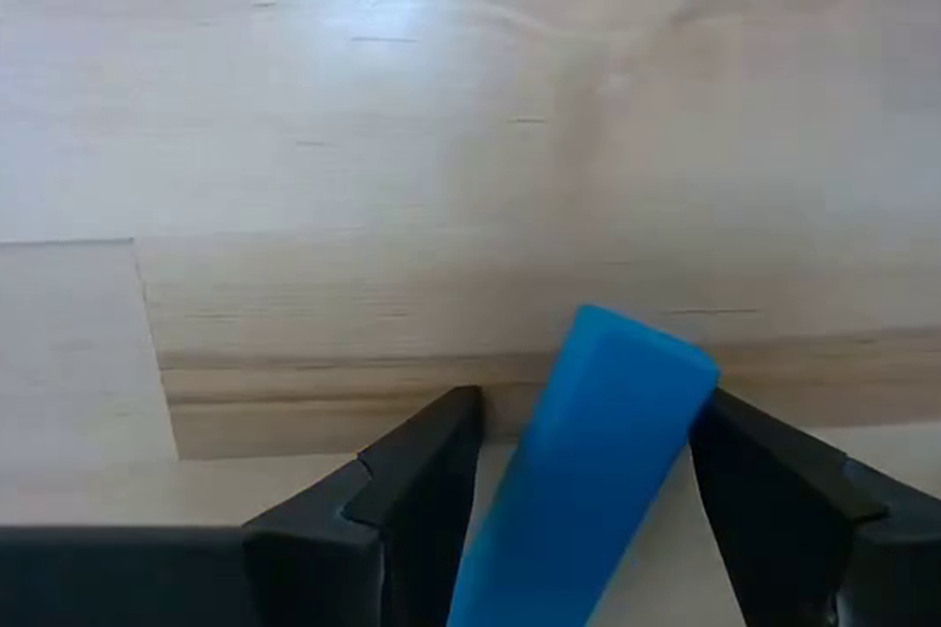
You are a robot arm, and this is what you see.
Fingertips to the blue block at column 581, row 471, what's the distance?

1.8 cm

